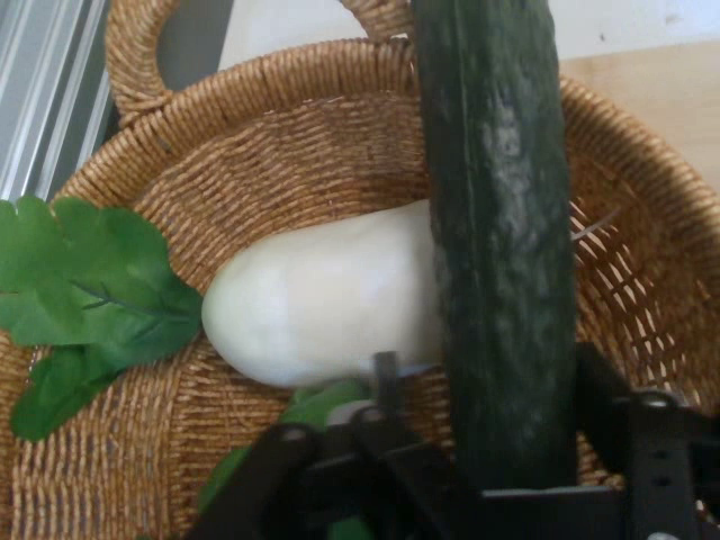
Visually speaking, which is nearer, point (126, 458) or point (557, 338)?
point (557, 338)

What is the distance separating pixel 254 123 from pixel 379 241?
70mm

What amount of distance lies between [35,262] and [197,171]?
65mm

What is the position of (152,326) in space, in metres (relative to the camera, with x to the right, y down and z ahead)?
(-0.078, 0.022, 0.257)

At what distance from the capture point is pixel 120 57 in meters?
0.220

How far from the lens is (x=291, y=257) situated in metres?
0.227

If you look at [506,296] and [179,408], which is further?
[179,408]

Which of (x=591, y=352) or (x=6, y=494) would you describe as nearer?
(x=591, y=352)

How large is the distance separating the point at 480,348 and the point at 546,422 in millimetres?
25

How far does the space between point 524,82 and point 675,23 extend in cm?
15.6

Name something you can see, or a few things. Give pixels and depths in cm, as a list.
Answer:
- basket (281, 124): 25.4 cm

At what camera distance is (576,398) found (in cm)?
17.6

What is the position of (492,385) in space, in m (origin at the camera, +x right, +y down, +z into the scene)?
(0.034, 0.030, 0.177)

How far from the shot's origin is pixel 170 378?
28.0cm

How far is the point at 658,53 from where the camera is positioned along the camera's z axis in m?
0.277

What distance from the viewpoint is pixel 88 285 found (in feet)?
0.819

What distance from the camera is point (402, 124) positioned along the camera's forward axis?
0.249m

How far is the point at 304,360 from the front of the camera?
228mm
